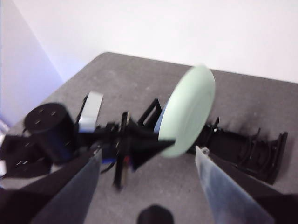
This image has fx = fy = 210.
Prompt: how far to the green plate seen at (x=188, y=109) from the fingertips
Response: It's 25.5 centimeters.

